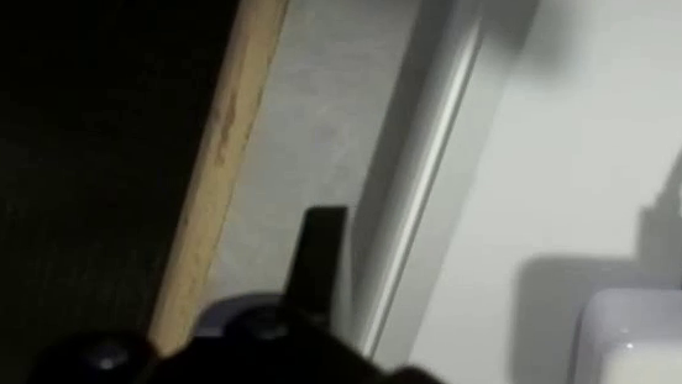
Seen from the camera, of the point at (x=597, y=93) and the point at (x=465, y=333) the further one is the point at (x=465, y=333).
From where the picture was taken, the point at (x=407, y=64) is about 0.23 m away.
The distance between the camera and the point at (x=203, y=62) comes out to 1.06 m.
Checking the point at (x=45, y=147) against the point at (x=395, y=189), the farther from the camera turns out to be the point at (x=45, y=147).
